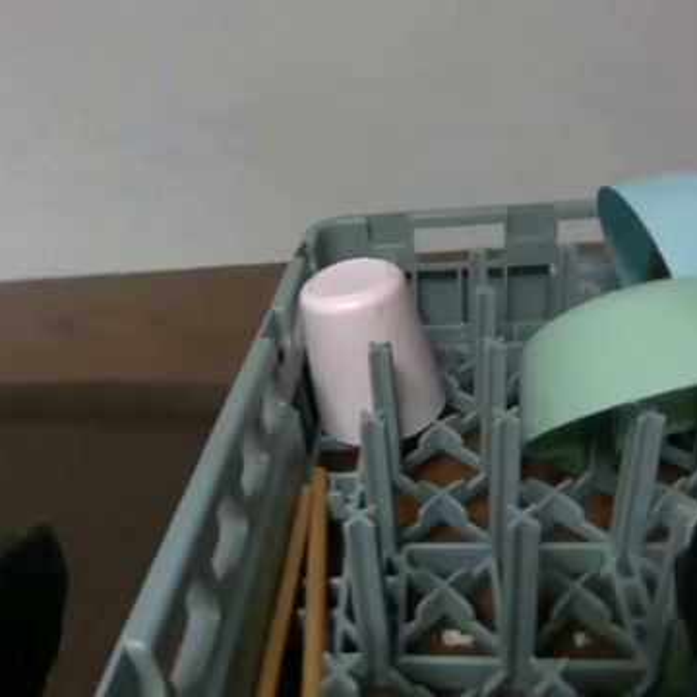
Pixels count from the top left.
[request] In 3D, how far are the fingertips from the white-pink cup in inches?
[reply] 8.9 inches in a straight line.
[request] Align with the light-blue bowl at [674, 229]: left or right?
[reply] Right for the light-blue bowl at [674, 229].
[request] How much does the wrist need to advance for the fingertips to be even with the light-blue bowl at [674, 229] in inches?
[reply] Approx. 9.4 inches.
